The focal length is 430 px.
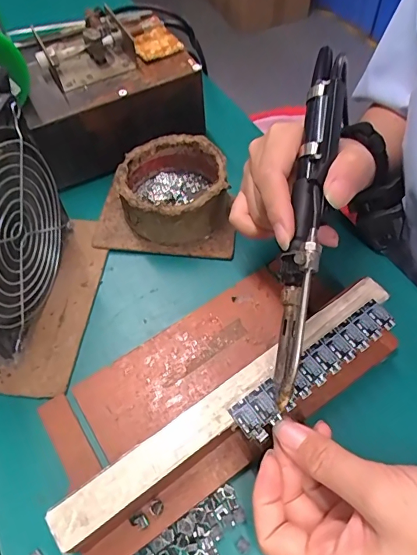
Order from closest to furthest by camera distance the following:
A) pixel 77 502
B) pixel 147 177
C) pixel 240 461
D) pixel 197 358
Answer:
pixel 77 502
pixel 240 461
pixel 197 358
pixel 147 177

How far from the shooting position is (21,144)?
25.9cm

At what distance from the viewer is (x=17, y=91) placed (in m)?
0.30

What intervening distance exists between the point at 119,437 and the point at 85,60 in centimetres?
29.6

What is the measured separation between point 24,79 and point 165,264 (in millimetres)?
161

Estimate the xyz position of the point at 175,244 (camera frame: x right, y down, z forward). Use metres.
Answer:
(-0.025, -0.026, 0.331)

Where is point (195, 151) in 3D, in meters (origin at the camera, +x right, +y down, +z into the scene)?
(-0.010, -0.103, 0.355)

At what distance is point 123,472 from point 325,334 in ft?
0.43

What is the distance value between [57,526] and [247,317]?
0.16m

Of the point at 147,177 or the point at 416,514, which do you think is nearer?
the point at 416,514

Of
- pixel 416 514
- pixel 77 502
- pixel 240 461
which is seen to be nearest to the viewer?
pixel 416 514

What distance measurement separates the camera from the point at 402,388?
10.59 inches

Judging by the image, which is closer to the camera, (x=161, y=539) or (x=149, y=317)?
(x=161, y=539)

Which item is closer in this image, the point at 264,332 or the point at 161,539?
the point at 161,539

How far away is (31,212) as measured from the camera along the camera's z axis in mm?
280

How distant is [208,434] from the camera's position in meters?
0.22

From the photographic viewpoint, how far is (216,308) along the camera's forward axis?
0.984 ft

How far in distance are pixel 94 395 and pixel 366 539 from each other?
6.57 inches

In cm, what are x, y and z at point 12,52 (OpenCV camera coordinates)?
(-12.7, -14.6, 28.0)

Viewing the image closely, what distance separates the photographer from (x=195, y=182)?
369 millimetres

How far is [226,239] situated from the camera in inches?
13.23

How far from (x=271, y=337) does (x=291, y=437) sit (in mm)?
81

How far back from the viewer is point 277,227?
9.18 inches
